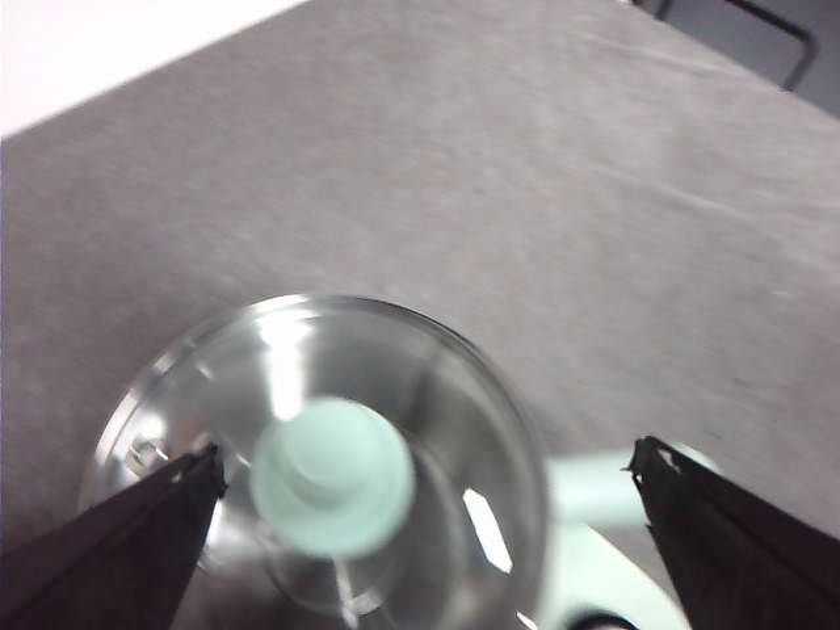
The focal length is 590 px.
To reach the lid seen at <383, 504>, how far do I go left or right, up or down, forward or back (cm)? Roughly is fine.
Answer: 2 cm to the left, 5 cm down and 5 cm forward
